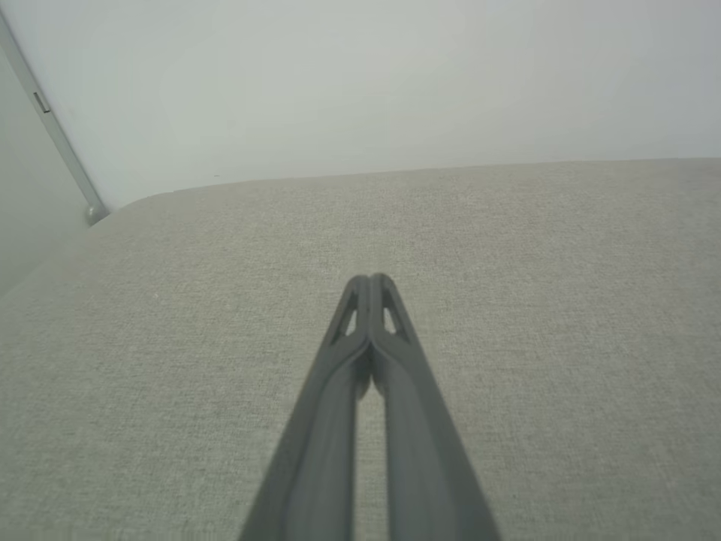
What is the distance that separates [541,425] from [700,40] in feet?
2.282

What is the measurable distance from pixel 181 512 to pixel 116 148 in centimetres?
78.4

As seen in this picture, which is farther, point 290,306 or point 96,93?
point 96,93

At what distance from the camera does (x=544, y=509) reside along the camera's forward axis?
0.522ft

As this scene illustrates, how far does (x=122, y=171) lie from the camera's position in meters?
0.781

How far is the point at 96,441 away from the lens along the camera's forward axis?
0.215m

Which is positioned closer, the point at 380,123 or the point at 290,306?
the point at 290,306

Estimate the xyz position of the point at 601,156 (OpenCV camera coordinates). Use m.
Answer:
(0.441, -0.209, 0.625)

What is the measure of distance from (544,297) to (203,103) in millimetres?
672

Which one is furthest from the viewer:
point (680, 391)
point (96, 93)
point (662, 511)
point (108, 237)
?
point (96, 93)

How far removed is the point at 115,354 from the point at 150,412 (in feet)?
0.216

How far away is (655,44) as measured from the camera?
511 millimetres

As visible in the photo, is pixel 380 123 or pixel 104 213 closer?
pixel 380 123

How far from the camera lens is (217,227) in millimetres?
394

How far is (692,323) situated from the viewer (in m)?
0.212

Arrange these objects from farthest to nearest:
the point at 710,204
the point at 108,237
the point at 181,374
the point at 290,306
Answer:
the point at 108,237 → the point at 710,204 → the point at 290,306 → the point at 181,374

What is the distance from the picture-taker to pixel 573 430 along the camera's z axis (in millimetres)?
180

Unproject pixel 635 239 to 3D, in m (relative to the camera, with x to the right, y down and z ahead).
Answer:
(0.229, -0.026, 0.283)

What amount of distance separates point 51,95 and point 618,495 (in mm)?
986

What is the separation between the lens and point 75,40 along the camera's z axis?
632 mm

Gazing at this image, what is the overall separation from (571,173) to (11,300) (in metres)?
0.596

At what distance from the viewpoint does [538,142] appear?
2.056 feet

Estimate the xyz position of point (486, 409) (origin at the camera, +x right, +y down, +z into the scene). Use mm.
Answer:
(68, 75, 196)
